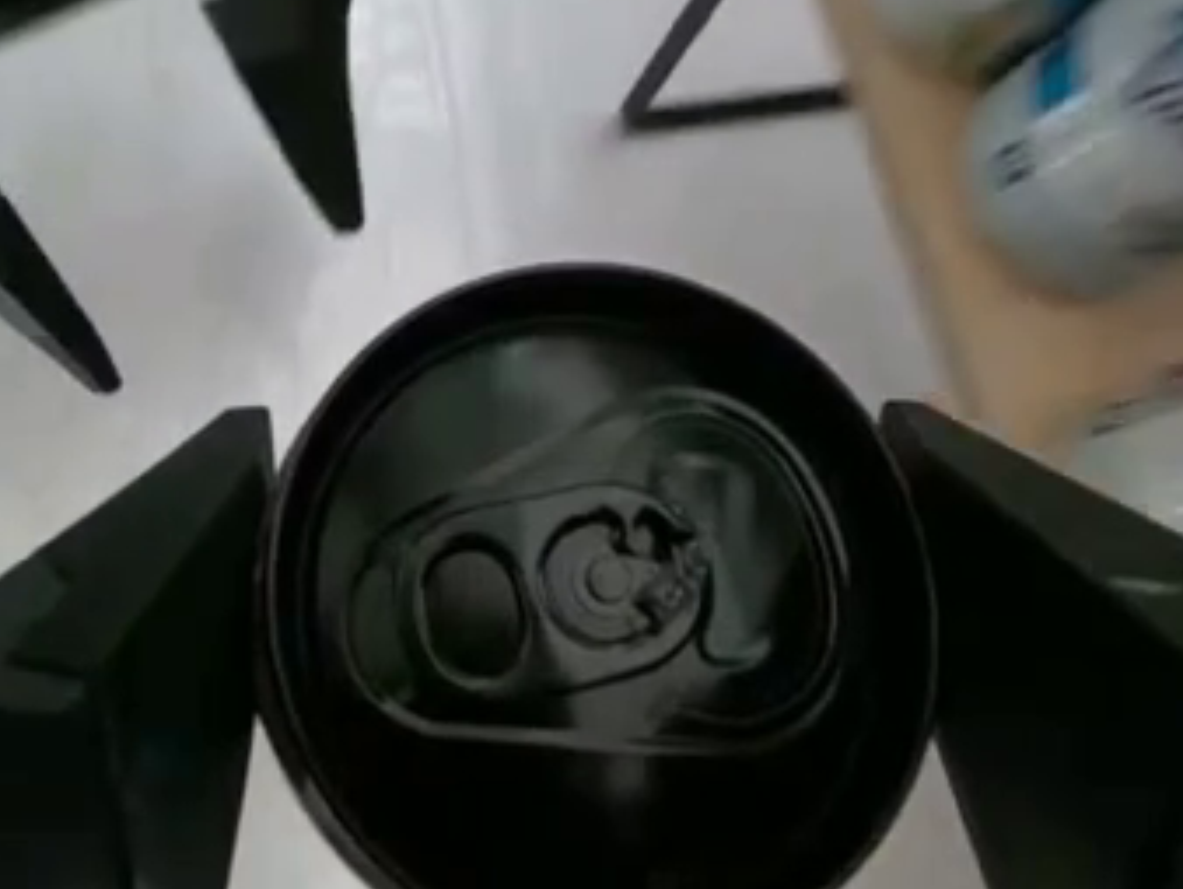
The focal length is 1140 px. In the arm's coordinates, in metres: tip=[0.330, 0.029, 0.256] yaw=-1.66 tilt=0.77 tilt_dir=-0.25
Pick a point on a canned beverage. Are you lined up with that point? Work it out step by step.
Canned beverage: at (579, 582)
Spot straight below the gripper: (579, 487)
Error right in the image: about -0.004 m
Error up in the image: about -0.011 m
Image right, in the arm's axes = (cos(yaw), sin(yaw)) = (cos(-1.66), sin(-1.66)) = (-0.089, -0.996)
Image up, in the arm's axes = (-sin(yaw), cos(yaw)) = (0.996, -0.089)
Move = error right * image right + error up * image up = -0.004 * (-0.089, -0.996) + (-0.011) * (0.996, -0.089) = (-0.011, 0.005) m
New position = tip + move = (0.330, 0.029) + (-0.011, 0.005) = (0.319, 0.034) m
Distance to move = sqrt((-0.011)^2 + 0.005^2) = 0.012 m
Lined up (within 0.02 m)? 0.012 < 0.02, so yes
